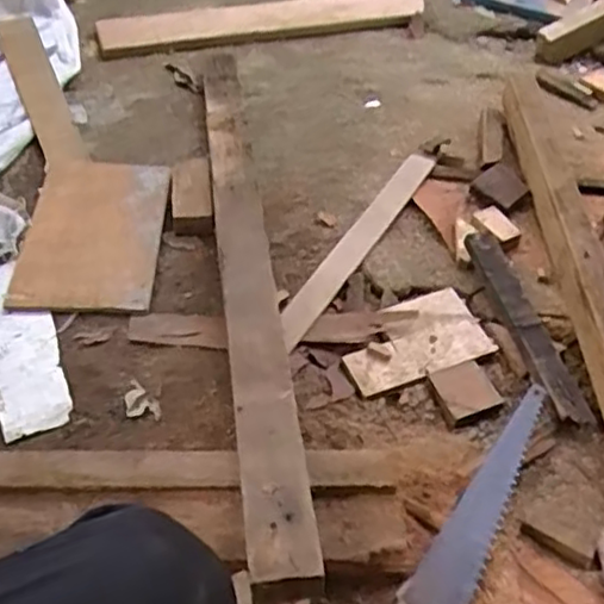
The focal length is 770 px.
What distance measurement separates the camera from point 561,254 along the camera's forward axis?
0.974 m

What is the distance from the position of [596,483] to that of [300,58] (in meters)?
0.873

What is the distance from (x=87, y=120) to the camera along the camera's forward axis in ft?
3.815

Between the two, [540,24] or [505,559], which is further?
[540,24]

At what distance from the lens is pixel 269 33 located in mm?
1395

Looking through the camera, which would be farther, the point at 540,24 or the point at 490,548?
the point at 540,24

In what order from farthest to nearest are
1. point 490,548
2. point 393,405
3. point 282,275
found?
point 282,275, point 393,405, point 490,548

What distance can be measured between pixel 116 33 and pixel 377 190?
1.951 ft

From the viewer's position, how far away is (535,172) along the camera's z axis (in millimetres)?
1100

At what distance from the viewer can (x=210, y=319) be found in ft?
3.002

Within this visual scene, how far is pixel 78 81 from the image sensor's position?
4.057 ft

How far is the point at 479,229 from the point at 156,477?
51.4 centimetres

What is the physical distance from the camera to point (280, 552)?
25.10 inches

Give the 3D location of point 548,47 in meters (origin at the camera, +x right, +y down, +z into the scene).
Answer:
(0.468, -0.485, 1.459)

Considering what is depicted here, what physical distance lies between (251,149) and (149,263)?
0.826 feet

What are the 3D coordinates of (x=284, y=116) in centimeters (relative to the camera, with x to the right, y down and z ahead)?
(-2.9, -30.3, 123.2)

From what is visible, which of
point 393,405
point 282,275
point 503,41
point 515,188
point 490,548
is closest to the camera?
point 490,548

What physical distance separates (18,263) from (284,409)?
0.424 m

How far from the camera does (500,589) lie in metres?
0.718

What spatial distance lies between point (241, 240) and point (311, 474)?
12.50 inches

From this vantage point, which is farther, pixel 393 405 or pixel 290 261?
pixel 290 261

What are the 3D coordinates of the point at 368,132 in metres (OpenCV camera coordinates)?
(0.106, -0.268, 1.207)

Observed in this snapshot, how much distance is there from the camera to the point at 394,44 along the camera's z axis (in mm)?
1424
